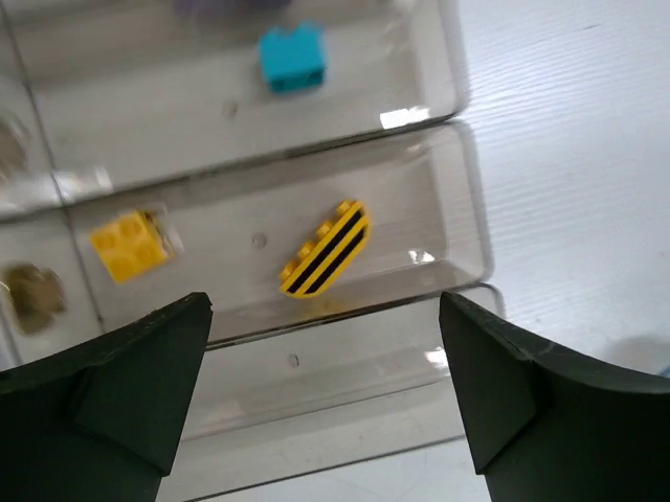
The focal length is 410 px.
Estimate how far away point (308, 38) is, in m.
0.20
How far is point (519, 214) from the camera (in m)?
0.26
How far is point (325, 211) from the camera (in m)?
0.25
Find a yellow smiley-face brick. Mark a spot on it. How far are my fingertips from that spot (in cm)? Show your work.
Where the fingertips would meet: pixel (321, 301), depth ≈ 14.9 cm
Yellow smiley-face brick: pixel (129, 246), depth ≈ 22.3 cm
Forward = object depth - fingertip depth = 22.3 - 14.9 = 7.4 cm
Right of the fingertips ≈ -10.9 cm
Down from the fingertips ≈ -2.2 cm
Total distance = √(forward² + right² + down²) = √(7.4² + (-10.9)² + (-2.2)²) = 13.4 cm
